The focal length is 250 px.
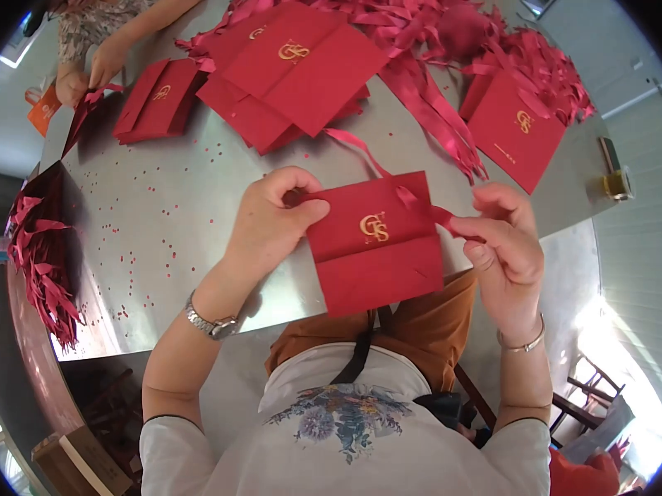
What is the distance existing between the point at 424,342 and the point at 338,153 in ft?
1.212

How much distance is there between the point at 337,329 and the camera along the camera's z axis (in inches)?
16.71

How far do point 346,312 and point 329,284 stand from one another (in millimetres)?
39

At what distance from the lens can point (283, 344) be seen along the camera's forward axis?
431 millimetres

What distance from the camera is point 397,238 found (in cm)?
27.0

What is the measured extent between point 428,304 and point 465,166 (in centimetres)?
30.8

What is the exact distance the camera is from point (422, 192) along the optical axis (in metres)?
0.259

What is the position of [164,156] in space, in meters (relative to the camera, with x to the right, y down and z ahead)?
(-0.245, -0.139, 0.298)

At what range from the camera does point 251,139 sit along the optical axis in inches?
10.20

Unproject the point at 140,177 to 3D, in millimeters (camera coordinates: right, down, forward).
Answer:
(-291, -113, 296)

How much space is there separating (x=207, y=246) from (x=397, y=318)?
430mm

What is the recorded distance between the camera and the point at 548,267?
1.041m

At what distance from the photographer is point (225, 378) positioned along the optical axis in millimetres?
982

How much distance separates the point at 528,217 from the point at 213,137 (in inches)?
14.39

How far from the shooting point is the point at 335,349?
15.12 inches

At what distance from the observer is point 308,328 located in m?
0.431

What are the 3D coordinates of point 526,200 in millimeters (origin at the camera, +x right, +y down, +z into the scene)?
(149, -39, 148)

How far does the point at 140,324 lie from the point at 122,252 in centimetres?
11.4
